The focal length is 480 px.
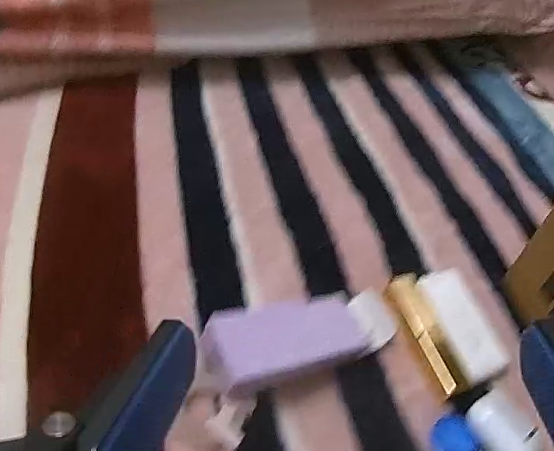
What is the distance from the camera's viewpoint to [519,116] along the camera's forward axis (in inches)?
20.41

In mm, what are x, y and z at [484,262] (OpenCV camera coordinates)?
(161, 31, 350)

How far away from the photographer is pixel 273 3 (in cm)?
43.6

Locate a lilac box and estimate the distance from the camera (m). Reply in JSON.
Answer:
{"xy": [284, 342], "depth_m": 0.245}

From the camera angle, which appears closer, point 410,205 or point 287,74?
point 410,205

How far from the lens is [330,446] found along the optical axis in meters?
0.24

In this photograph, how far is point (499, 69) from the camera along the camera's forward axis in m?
0.59

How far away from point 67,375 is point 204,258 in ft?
0.40

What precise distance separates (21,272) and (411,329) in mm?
255

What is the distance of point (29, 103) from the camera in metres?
0.39

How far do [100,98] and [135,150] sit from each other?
83 mm

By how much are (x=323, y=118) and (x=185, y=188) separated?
0.16 m

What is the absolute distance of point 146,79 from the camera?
1.464 feet

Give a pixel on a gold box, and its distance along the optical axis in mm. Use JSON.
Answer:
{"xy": [424, 331], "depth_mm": 290}

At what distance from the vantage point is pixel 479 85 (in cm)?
55.3

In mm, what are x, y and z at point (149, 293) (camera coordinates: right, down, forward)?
(-80, 43, 291)

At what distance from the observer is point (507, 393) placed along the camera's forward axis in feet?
0.90

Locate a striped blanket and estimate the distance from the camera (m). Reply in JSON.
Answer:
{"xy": [65, 292], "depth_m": 0.278}

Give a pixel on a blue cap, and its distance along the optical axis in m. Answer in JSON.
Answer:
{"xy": [452, 437], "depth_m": 0.240}

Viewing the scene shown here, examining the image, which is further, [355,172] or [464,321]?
[355,172]

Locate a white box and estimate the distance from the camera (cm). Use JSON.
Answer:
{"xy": [467, 323], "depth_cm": 29.3}

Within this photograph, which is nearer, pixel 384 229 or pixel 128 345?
pixel 128 345
